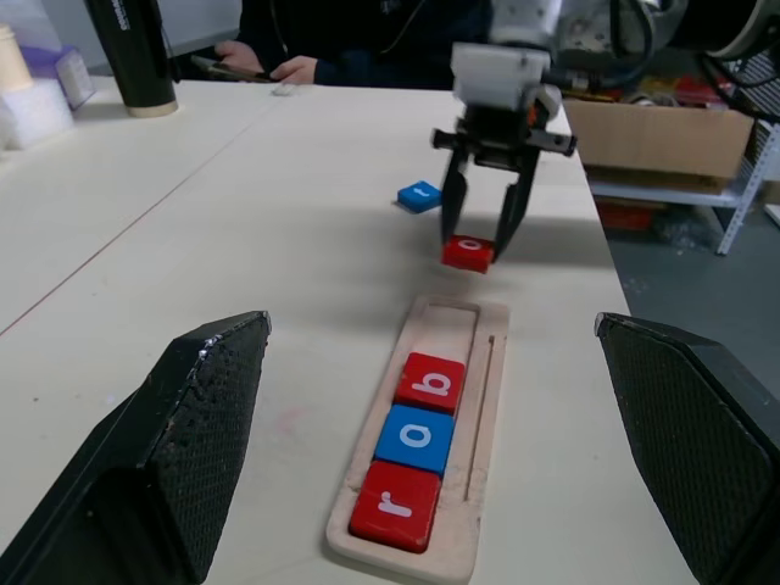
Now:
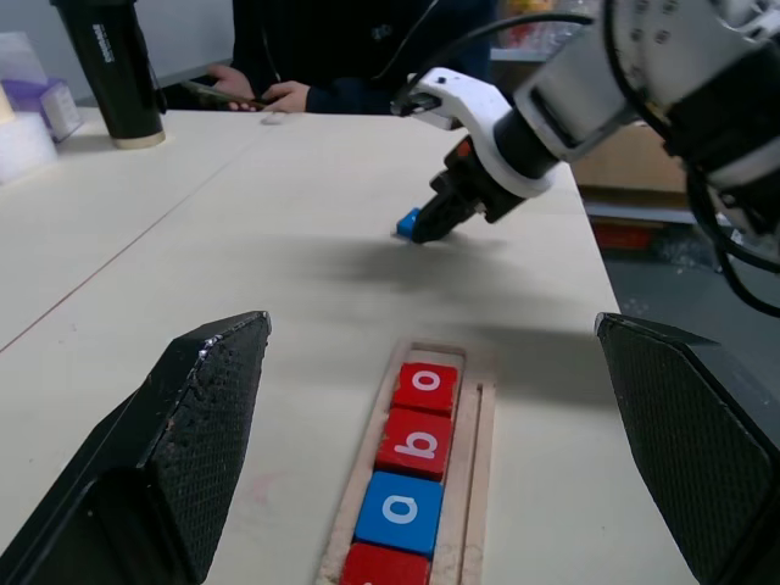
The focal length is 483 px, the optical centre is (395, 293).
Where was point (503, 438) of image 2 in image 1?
[509, 380]
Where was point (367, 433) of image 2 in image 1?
[384, 374]
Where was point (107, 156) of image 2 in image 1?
[122, 124]
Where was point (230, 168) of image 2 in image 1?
[244, 137]
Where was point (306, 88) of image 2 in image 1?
[314, 61]
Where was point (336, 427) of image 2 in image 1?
[356, 369]
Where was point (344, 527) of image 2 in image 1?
[365, 448]
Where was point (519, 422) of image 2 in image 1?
[524, 367]
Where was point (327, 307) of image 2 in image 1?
[343, 266]
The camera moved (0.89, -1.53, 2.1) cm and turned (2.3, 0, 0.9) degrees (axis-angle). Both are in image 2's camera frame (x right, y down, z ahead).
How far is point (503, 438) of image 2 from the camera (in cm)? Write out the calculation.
In image 1: (509, 380)
Lens distortion: small
With the camera's turn undone = (509, 380) rotated by (-2.3, 0, -0.9) degrees = (511, 398)
Shift in y = 398 - 438 = -40 px
Pixels from centre = 398 - 293 = 105 px
Depth = (focal length · move down - pixels from centre · move ahead) / shift = (483 · (-1.53) - 105 · 2.1) / (-40) = (-738.99 - 220.5) / (-40) = -959.49 / (-40) = 24.0 cm
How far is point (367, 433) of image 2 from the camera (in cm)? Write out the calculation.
In image 1: (384, 374)
Lens distortion: small
With the camera's turn undone = (384, 374) rotated by (-2.3, 0, -0.9) degrees = (385, 394)
Shift in y = 394 - 433 = -39 px
Pixels from centre = 394 - 293 = 101 px
Depth = (focal length · move down - pixels from centre · move ahead) / shift = (483 · (-1.53) - 101 · 2.1) / (-39) = (-738.99 - 212.1) / (-39) = -951.09 / (-39) = 24.4 cm
